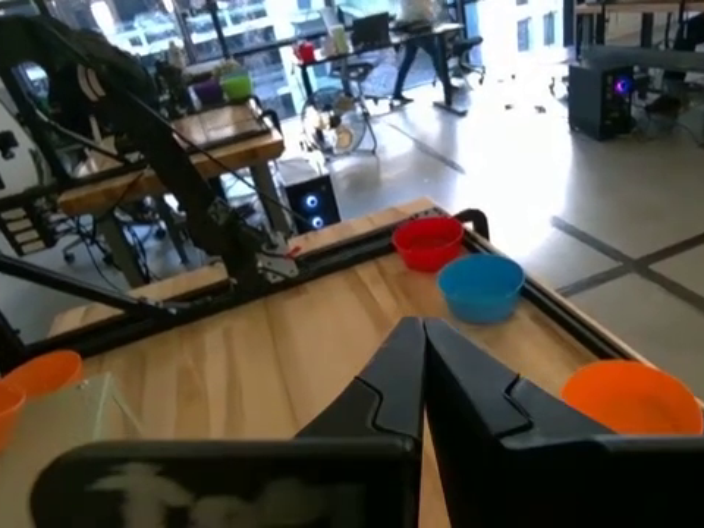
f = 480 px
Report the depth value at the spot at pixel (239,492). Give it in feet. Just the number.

0.1

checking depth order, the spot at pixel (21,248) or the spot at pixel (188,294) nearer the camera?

spot at pixel (188,294)

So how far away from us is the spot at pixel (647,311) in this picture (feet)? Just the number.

5.9

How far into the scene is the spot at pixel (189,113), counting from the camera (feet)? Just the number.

7.3

